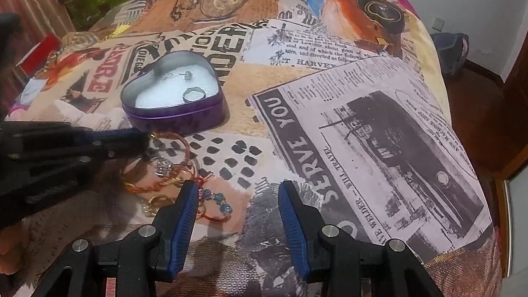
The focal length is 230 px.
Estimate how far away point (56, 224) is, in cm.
13.6
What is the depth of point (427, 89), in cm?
21.0
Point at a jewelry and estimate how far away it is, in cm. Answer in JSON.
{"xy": [187, 95], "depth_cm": 21.3}
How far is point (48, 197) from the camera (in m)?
0.079
